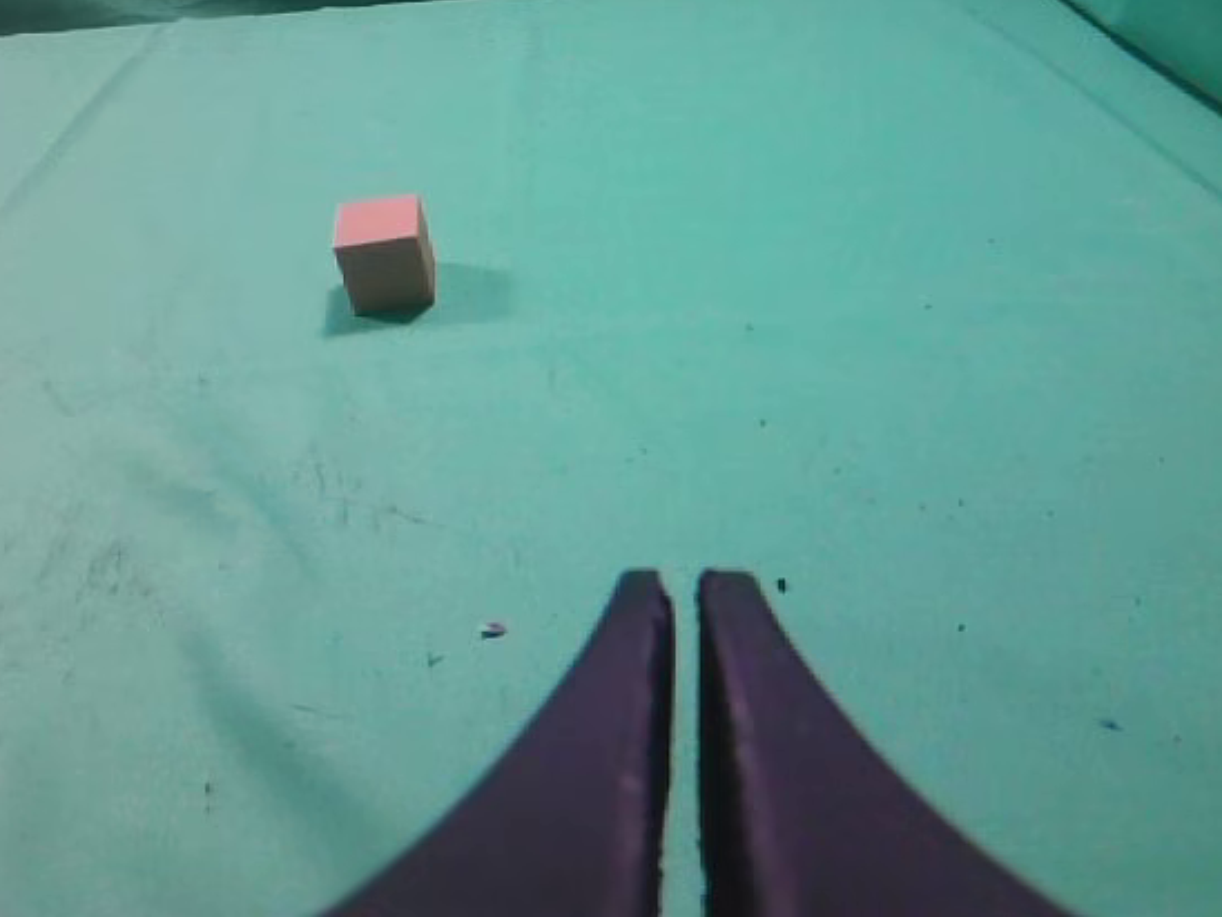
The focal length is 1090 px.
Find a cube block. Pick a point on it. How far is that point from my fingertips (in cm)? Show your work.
Where the fingertips would meet: at (676, 570), depth ≈ 12.1 cm
Cube block: at (382, 235), depth ≈ 40.6 cm
Ahead = object depth - fingertip depth = 40.6 - 12.1 = 28.5 cm
Right of the fingertips ≈ -11.2 cm
Down from the fingertips ≈ -6.5 cm
Distance = √(ahead² + right² + down²) = √(28.5² + (-11.2)² + (-6.5)²) = 31.3 cm
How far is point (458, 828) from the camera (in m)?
0.070
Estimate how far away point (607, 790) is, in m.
0.075
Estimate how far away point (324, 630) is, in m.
0.300
